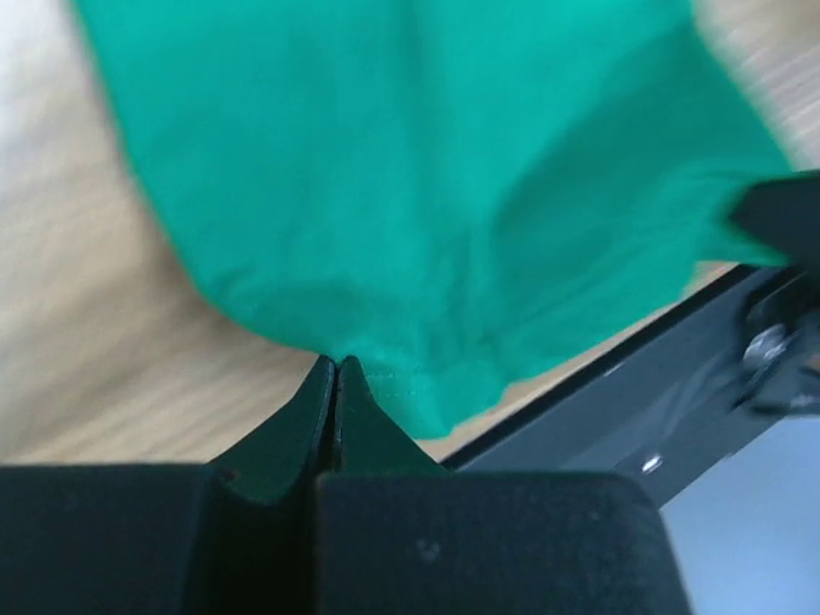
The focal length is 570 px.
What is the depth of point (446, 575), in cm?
3.0
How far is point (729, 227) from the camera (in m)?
0.187
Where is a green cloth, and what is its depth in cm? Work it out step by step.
Position in the image: (439, 163)
Opposite edges: (143, 190), (739, 190)
Size in the image = 739 - 143 = 596 px
True size ~ 19.0 cm
Depth = focal length * true size / size in the image = 570 * 19.0 / 596 = 18.2 cm
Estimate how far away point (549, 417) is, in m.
0.280
